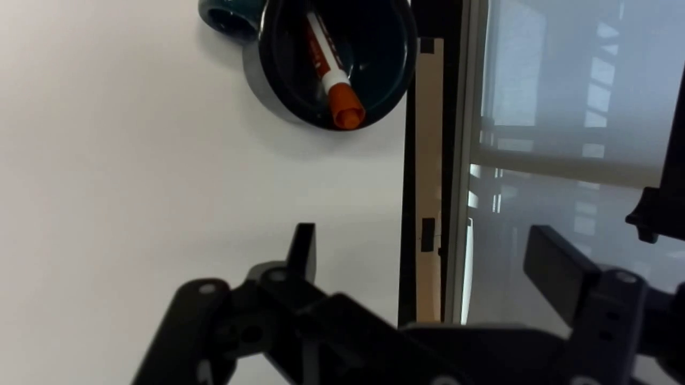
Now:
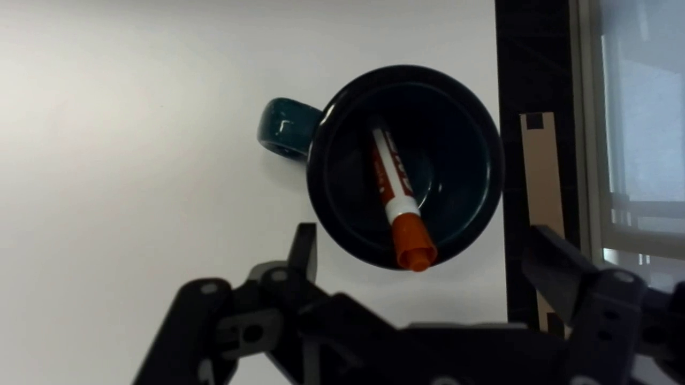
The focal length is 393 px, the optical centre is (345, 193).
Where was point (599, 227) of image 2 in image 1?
[469, 146]
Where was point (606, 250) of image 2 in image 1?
[472, 165]
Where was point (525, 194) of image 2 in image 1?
[414, 114]
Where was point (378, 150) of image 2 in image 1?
[312, 31]
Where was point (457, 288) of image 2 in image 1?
[367, 164]
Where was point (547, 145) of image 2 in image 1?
[435, 70]
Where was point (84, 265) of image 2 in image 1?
[6, 127]
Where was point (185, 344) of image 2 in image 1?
on the gripper
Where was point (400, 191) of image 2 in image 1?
[335, 65]
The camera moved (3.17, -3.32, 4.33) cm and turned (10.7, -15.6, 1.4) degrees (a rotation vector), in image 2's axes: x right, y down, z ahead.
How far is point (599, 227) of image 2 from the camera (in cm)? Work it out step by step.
Same point in image 1: (469, 146)
Lens distortion: small
Without the rotation = (469, 146) rotated by (-10.7, 15.6, -1.4) degrees = (600, 214)
Disparity in y = 214 - 227 = -13 px
Pixels from centre = 214 - 193 = 21 px
Depth = (focal length * move down - pixels from centre * move ahead) / disparity = (393 * (-3.32) - 21 * 4.33) / (-13) = (-1304.76 - 90.93) / (-13) = -1395.69 / (-13) = 107.4 cm
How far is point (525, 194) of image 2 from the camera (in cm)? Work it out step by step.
Same point in image 1: (414, 114)
Lens distortion: small
Without the rotation = (414, 114) rotated by (-10.7, 15.6, -1.4) degrees = (529, 182)
Disparity in y = 182 - 194 = -12 px
Pixels from centre = 182 - 193 = -11 px
Depth = (focal length * move down - pixels from centre * move ahead) / disparity = (393 * (-3.32) - (-11) * 4.33) / (-12) = (-1304.76 - (-47.63)) / (-12) = -1257.13 / (-12) = 104.8 cm
